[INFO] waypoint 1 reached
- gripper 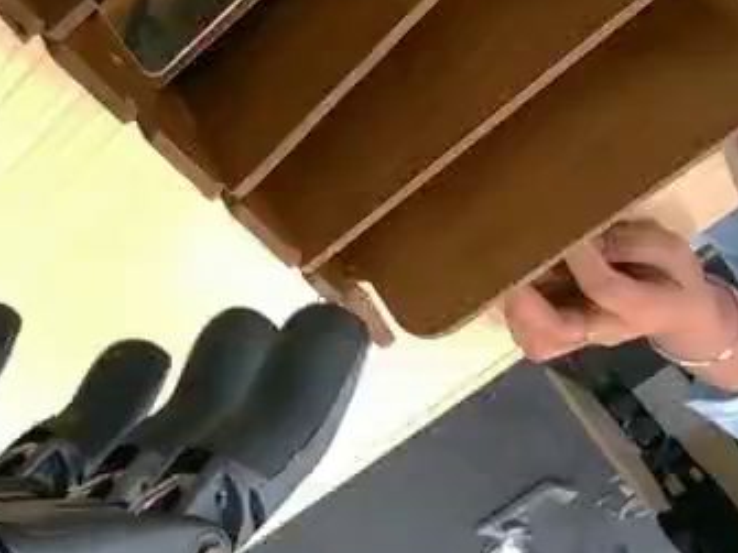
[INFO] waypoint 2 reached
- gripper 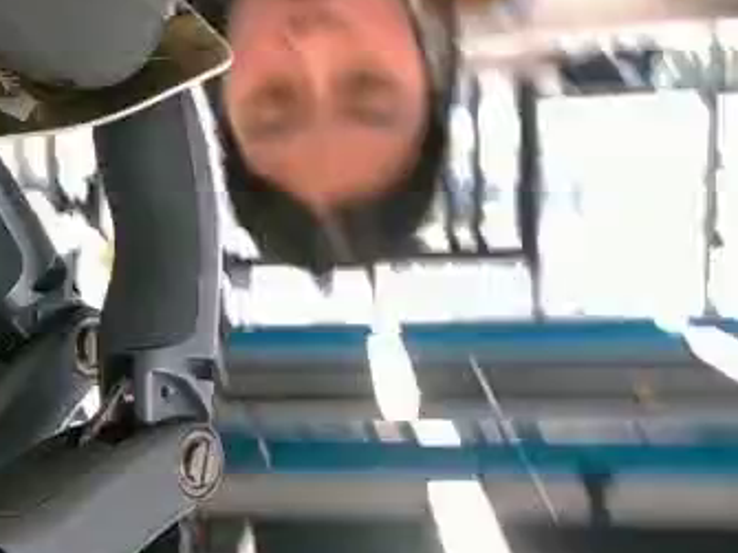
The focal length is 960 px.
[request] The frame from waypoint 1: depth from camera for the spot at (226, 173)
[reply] 0.203 m
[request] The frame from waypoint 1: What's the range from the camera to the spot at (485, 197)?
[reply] 0.233 m
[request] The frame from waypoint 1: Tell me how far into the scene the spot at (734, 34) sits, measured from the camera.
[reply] 0.222 m
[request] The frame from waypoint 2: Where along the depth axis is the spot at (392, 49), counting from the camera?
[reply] 0.610 m
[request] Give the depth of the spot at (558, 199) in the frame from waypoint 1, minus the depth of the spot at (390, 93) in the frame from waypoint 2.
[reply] -0.388 m
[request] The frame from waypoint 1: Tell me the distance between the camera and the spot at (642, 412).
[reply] 2.371 m
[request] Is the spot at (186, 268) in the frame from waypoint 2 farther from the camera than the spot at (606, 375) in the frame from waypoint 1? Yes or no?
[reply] No
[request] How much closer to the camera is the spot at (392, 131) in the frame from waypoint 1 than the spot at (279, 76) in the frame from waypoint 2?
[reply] 0.390 m
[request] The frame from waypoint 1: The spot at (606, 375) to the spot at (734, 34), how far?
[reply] 2.279 m
